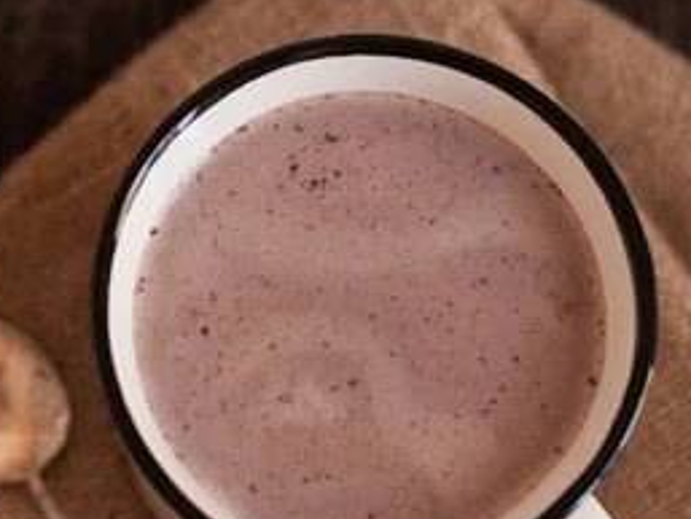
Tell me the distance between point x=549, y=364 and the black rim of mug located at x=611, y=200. About 29 mm.
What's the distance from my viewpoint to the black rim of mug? About 448 mm.
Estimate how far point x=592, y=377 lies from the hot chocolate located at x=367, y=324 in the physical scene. About 38 mm.
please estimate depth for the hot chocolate About 454 mm.
